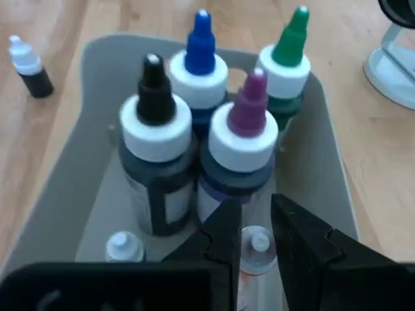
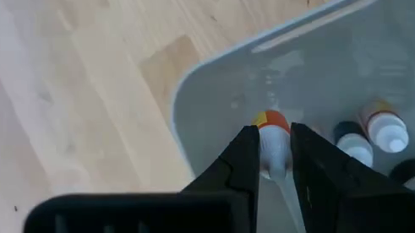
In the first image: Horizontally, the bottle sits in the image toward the left.
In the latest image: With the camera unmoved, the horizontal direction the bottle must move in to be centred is left.
